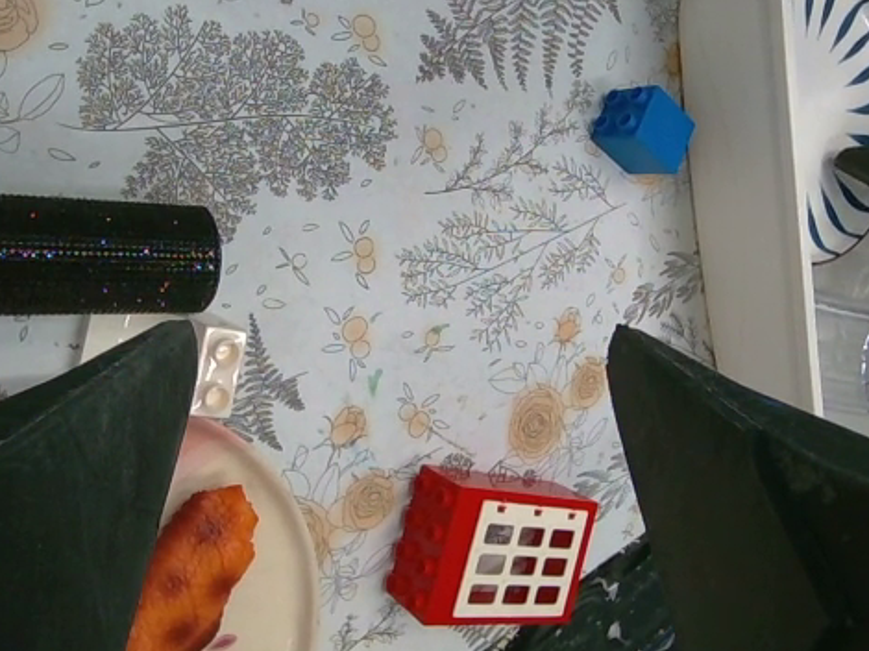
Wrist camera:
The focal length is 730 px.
Input: After the blue block near column 642, row 128 and the red block near column 490, row 552 trade places, the blue block near column 642, row 128 ends up on which side of where it started in the image, right or left?
Output: Left
Input: If the arm reached for the image centre instead of the blue block near column 642, row 128, which way would it be off from the blue block near column 642, row 128, right or left?
Output: Left
